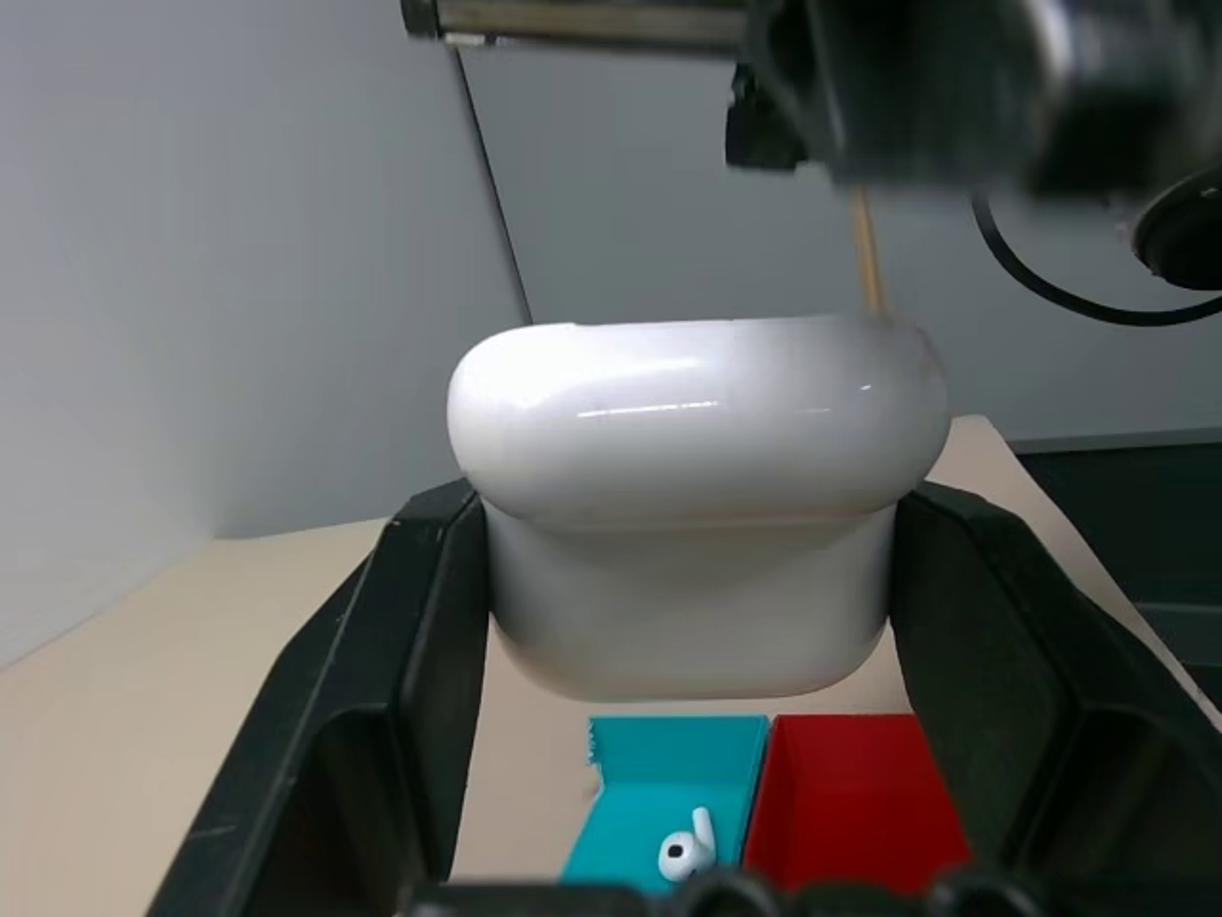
[INFO] the white case measured width: 0.045 meters.
